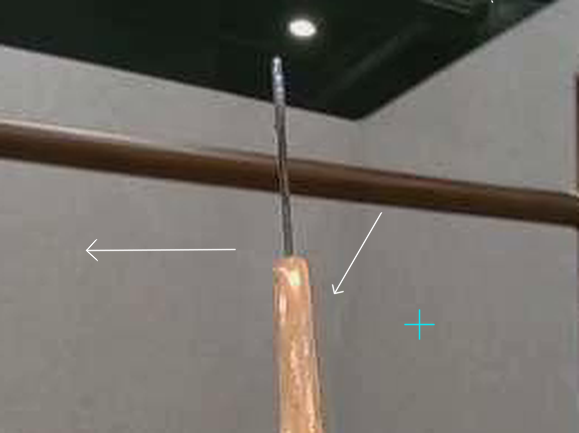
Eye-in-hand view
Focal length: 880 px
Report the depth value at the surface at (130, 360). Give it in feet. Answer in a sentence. The surface at (130, 360) appears at a camera distance of 4.1 feet.
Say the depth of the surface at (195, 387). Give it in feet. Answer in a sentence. The camera is separated from the surface at (195, 387) by 4.2 feet.
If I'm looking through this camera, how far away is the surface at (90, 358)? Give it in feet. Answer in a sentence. From the look of it, the surface at (90, 358) is 4.0 feet from the camera.
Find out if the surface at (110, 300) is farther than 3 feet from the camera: yes
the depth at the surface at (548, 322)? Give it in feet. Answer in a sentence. The distance from the camera to the surface at (548, 322) comes out to 3.3 feet.
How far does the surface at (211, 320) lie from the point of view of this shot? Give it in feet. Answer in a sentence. The range from the camera to the surface at (211, 320) is 4.3 feet.
